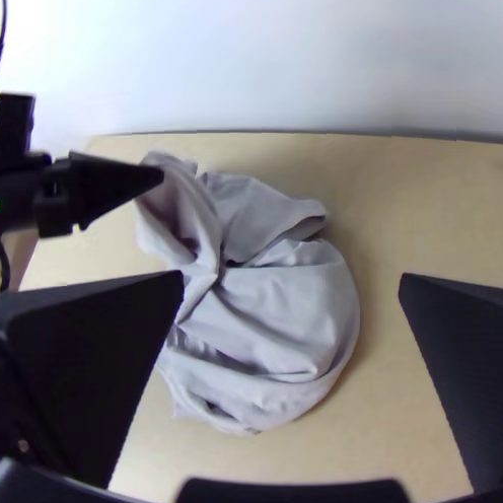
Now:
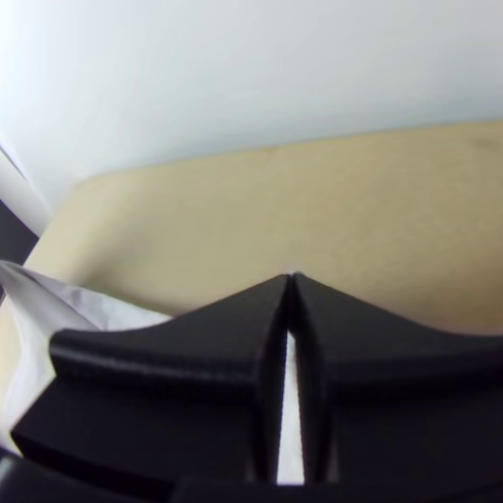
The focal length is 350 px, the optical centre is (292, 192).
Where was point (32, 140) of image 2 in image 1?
[41, 97]
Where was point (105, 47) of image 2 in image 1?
[149, 23]
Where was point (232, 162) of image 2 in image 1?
[276, 143]
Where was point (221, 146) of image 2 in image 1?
[261, 122]
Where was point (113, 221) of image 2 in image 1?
hidden
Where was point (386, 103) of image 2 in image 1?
[426, 112]
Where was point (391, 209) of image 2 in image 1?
[429, 216]
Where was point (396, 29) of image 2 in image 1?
[452, 61]
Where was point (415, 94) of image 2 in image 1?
[452, 110]
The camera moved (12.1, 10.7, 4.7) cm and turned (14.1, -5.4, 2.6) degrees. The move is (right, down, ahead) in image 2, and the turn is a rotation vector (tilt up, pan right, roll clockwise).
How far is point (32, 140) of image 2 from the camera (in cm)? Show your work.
In image 1: (41, 97)
Lens distortion: too large to triangulate
Depth by eye ≈ 72.9 cm
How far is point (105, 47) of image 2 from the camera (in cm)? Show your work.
In image 1: (149, 23)
Lens distortion: too large to triangulate
Depth by eye ≈ 46.6 cm
